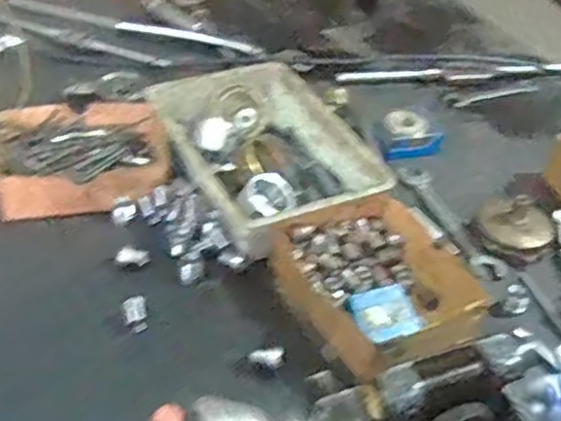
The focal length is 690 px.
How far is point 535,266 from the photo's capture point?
2.259 feet

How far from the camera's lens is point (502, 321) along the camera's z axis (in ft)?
2.105

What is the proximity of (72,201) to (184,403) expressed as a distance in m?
0.238

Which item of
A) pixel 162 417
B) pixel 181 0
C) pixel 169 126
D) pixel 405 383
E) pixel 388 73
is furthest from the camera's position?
pixel 181 0

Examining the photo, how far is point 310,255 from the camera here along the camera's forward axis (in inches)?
25.19

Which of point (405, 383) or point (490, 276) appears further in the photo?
point (490, 276)

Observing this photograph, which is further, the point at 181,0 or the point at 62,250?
the point at 181,0

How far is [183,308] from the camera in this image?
0.607 meters

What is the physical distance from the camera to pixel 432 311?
63.6 centimetres

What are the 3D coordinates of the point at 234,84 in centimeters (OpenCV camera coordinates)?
(-5.3, -14.5, 79.2)

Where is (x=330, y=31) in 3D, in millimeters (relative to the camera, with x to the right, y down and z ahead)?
(74, -268, 1034)

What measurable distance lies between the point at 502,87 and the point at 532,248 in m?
0.363

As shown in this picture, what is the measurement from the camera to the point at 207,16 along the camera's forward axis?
1026 mm

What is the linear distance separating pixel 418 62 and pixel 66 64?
482 mm

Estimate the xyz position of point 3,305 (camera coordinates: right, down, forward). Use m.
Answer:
(-0.243, 0.083, 0.605)

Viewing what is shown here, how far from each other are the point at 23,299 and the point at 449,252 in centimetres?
39.8

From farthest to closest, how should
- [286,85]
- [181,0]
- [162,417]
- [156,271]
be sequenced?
[181,0] > [286,85] > [156,271] > [162,417]

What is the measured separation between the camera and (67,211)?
66.8 centimetres

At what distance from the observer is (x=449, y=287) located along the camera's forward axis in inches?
25.21

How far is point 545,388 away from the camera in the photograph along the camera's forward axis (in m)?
0.493

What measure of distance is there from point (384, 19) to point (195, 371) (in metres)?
0.810

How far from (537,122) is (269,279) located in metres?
0.503

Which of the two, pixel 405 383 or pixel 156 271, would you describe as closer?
pixel 405 383
